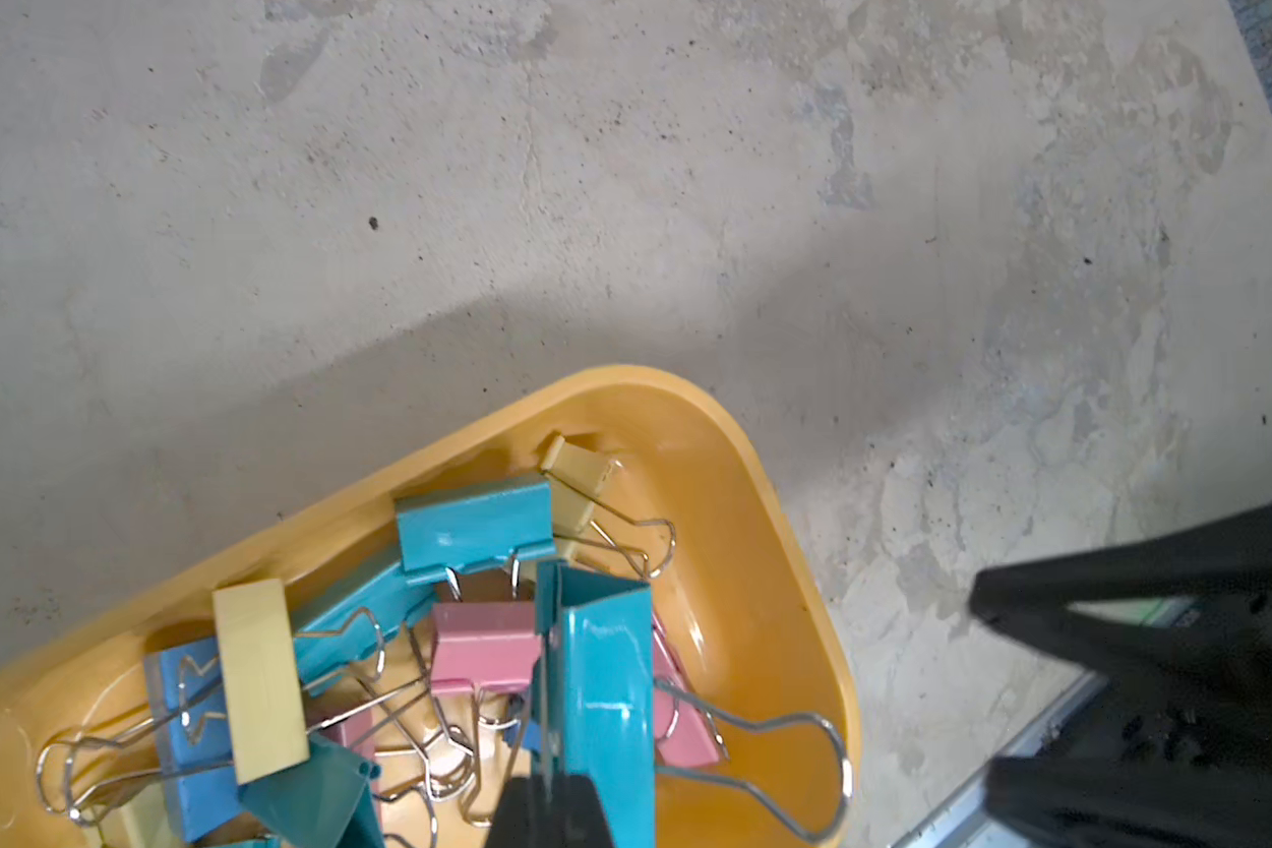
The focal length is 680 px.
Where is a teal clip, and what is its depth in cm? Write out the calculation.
Position in the image: (480, 527)
Opposite edges: (400, 545), (550, 515)
Apparent size = sqrt((550 - 400)**2 + (545 - 515)**2) = 153 px
Real size ~ 4.9 cm
Distance = focal length * real size / apparent size = 680 * 4.9 / 153 = 21.8 cm
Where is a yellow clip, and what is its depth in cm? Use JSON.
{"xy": [250, 607], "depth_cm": 19.8}
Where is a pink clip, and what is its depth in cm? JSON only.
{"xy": [487, 632], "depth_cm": 21.6}
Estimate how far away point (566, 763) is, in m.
0.110
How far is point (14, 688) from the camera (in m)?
0.157
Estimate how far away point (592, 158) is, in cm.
27.9
